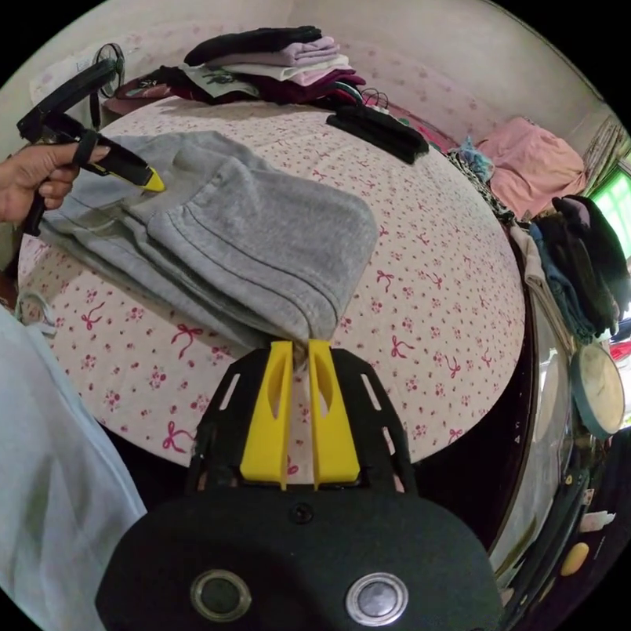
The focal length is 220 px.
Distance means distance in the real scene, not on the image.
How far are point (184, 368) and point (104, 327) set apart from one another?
122 mm

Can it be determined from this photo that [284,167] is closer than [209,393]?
No

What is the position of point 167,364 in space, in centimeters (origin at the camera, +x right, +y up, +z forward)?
(-15.5, -4.8, 19.3)

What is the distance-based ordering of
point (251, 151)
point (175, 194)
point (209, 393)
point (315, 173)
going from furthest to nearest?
point (315, 173)
point (251, 151)
point (175, 194)
point (209, 393)

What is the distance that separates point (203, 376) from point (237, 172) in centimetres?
28.5

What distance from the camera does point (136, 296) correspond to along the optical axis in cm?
21.1

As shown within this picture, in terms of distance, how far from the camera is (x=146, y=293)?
0.210 meters

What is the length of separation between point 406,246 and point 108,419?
1.639 ft

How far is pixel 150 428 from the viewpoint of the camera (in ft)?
0.530

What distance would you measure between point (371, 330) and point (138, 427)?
29.3cm

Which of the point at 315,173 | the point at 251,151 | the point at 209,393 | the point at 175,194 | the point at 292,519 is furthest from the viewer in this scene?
the point at 315,173

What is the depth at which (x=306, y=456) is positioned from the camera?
193 millimetres

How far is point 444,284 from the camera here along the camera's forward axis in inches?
14.47

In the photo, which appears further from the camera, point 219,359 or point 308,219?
point 308,219

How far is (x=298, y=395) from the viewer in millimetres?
212

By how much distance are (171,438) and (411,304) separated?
0.354 m

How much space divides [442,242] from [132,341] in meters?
0.569

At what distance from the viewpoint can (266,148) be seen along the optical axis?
41.0 centimetres

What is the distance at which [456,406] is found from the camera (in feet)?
0.888

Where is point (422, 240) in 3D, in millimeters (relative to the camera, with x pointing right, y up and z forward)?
(214, 153, 404)

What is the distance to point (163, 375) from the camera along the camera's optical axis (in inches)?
7.37

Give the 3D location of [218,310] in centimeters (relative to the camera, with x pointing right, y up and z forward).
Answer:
(-10.0, 0.7, 21.3)

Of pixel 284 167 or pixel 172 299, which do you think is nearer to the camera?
pixel 172 299
